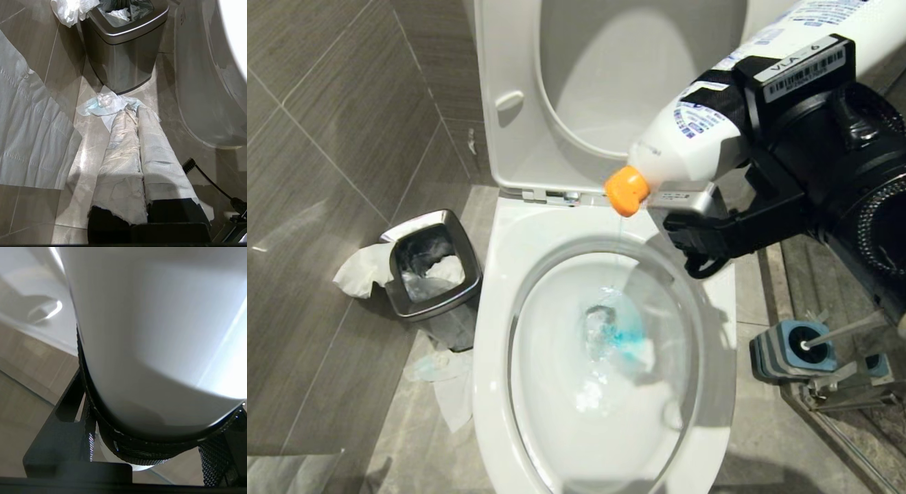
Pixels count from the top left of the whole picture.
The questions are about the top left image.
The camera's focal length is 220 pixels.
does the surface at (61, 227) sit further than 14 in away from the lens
Yes
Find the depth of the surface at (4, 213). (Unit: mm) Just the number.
361
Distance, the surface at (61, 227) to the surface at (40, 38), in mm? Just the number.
533
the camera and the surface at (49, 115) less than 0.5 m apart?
Yes
